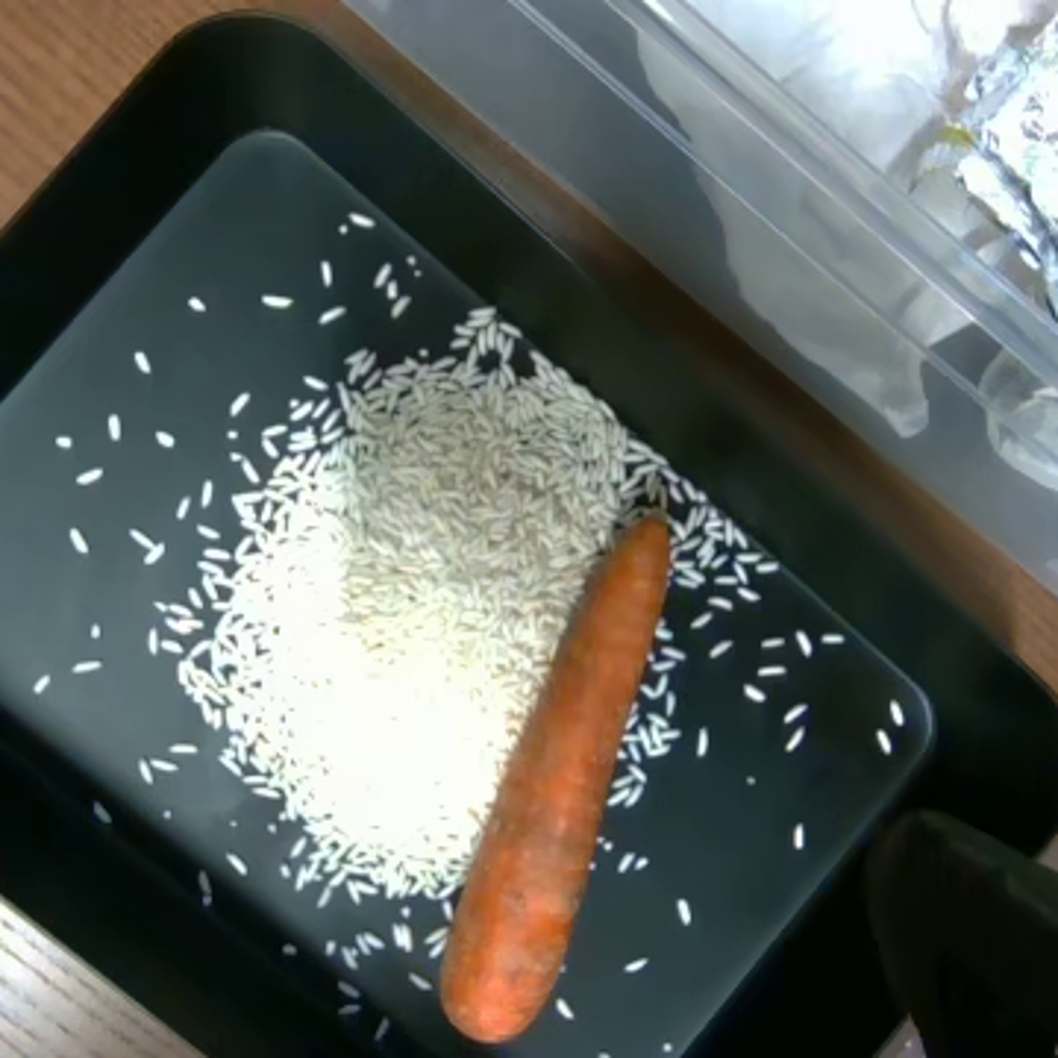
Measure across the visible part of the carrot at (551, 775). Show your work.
Real size ≈ 2.4 cm
Edges: (509, 763), (605, 791)
Size in pixels = √((605 − 509)² + (791 − 763)²) = 100 px
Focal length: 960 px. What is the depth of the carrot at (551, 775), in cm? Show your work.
Depth = focal length × real size ÷ size in pixels = 960 × 2.4 ÷ 100 = 23.0 cm
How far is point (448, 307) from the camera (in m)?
0.247
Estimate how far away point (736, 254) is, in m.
0.219
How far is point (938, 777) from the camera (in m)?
0.257
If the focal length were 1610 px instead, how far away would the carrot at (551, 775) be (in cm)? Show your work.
Depth = focal length × real size ÷ size in pixels = 1610 × 2.4 ÷ 100 = 38.6 cm
